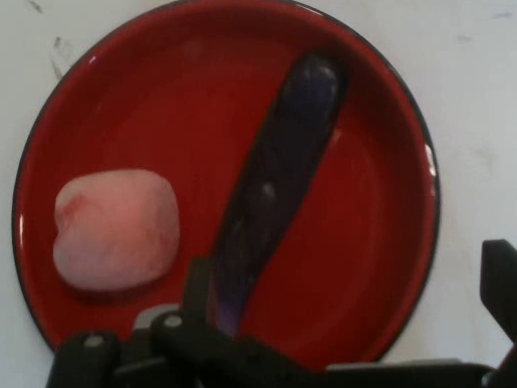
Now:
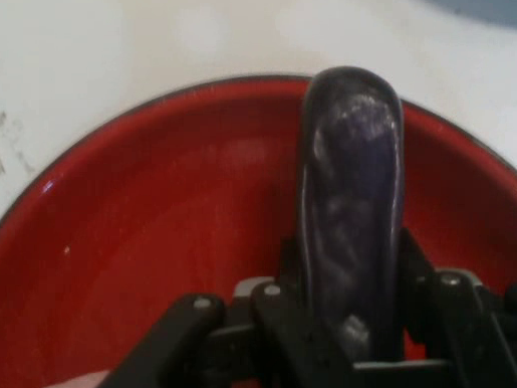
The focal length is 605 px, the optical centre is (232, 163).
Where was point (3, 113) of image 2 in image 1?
[57, 38]
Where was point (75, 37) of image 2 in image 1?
out of view
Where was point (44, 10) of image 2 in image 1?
out of view
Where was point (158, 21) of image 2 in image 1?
out of view
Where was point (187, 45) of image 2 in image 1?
out of view
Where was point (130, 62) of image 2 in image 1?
out of view
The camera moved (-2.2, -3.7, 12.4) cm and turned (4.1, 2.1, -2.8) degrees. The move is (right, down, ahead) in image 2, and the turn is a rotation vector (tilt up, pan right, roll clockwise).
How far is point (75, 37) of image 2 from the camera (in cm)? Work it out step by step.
Same point in image 1: out of view, so can't triangulate
Depth by eye: about 29.7 cm
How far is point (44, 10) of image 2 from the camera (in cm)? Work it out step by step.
Same point in image 1: out of view, so can't triangulate
Depth by eye: about 30.4 cm
